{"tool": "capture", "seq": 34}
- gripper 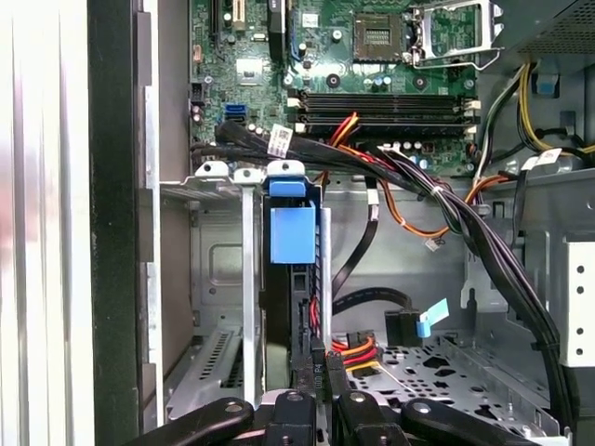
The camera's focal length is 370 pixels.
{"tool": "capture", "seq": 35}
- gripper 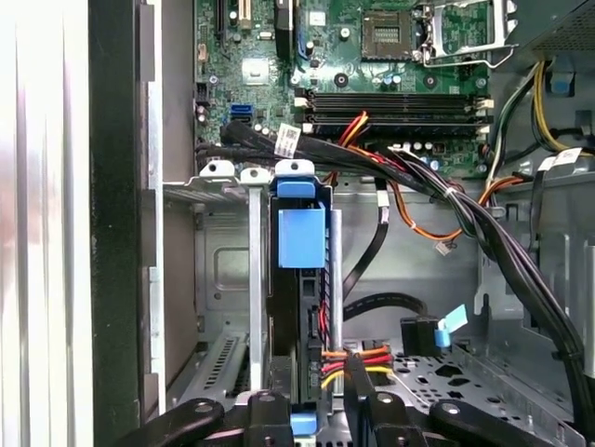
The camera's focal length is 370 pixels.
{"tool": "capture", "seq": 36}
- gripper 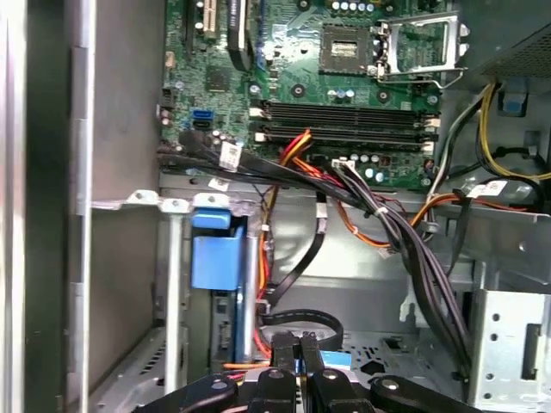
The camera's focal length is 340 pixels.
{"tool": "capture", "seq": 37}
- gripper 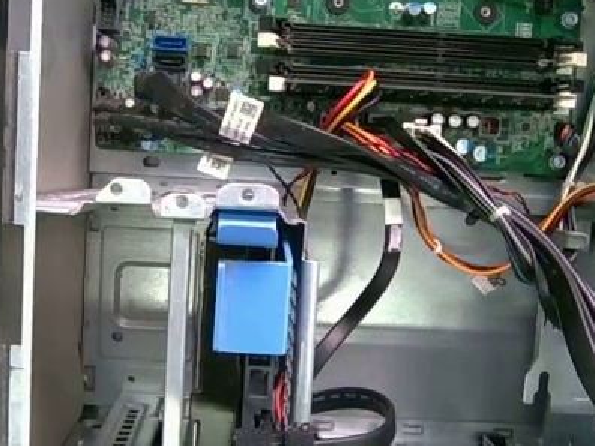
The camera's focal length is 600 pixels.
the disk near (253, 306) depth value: 16.6 cm
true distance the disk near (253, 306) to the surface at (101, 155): 17.3 cm
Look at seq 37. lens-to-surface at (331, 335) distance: 29.1 cm
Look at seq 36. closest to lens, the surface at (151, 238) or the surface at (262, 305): the surface at (262, 305)
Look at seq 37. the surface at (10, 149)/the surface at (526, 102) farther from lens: the surface at (526, 102)
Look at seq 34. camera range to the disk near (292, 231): 17.2 cm
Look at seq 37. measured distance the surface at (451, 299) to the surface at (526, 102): 11.0 cm
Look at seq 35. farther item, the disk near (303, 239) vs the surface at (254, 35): the surface at (254, 35)
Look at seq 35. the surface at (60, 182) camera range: 31.4 cm
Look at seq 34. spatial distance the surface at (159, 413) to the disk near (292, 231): 10.0 cm
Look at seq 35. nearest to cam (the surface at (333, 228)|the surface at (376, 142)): the surface at (333, 228)
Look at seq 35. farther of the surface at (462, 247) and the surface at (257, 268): the surface at (462, 247)
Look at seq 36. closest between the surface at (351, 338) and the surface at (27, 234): the surface at (27, 234)
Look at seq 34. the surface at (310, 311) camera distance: 18.3 cm
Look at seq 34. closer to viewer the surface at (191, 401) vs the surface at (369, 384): the surface at (191, 401)
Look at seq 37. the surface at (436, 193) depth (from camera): 25.6 cm
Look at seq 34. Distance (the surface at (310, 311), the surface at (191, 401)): 7.8 cm
